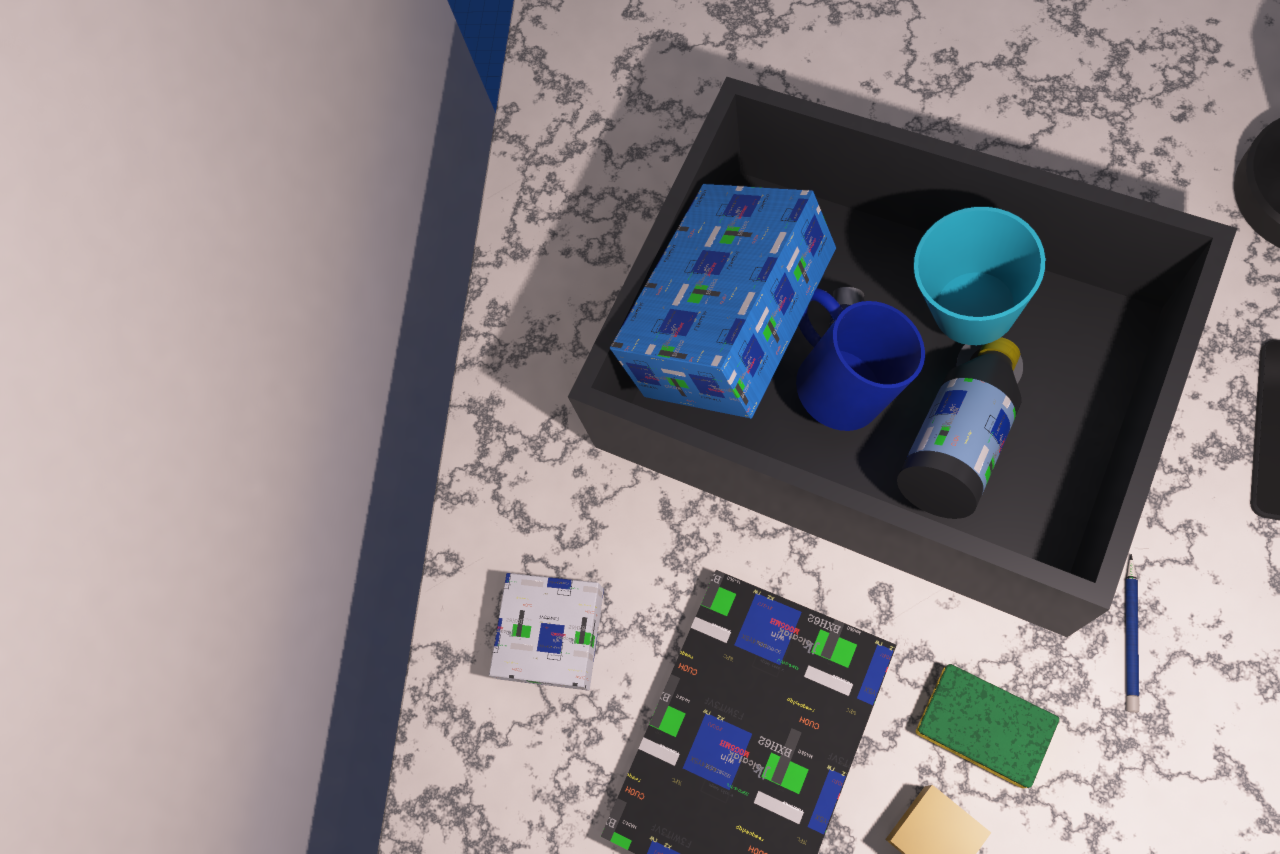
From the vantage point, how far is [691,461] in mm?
833

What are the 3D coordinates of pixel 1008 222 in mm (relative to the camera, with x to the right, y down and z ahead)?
(273, -151, 812)

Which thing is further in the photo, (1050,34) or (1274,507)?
(1050,34)

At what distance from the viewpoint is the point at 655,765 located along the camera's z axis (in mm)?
816

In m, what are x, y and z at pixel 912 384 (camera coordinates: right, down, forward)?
(0.225, -0.035, 0.907)

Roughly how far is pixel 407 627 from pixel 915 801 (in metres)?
0.592

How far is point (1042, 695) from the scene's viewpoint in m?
0.817

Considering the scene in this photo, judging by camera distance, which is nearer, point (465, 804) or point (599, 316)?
point (465, 804)

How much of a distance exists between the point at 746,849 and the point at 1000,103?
26.52 inches

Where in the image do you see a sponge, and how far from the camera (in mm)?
[988, 726], 790 mm

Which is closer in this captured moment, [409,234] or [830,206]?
[830,206]

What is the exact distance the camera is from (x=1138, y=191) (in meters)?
0.940

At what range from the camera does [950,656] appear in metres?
0.835

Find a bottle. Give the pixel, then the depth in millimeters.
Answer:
(963,433), 795 millimeters

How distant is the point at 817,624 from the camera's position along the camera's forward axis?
83.4 cm

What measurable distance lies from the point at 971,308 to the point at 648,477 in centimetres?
29.3

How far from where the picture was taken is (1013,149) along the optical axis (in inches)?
38.17

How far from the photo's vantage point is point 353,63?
0.977 m

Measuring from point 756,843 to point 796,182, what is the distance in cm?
54.8
